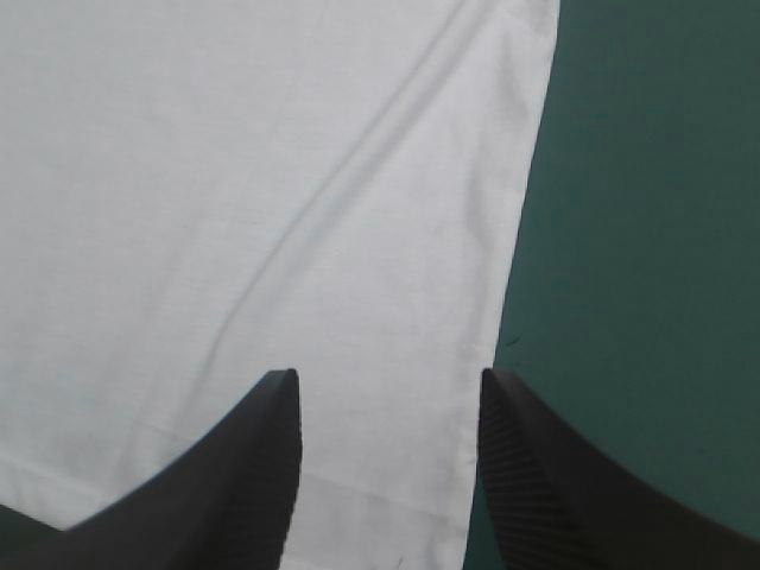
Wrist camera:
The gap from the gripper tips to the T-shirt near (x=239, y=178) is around 220 millimeters.
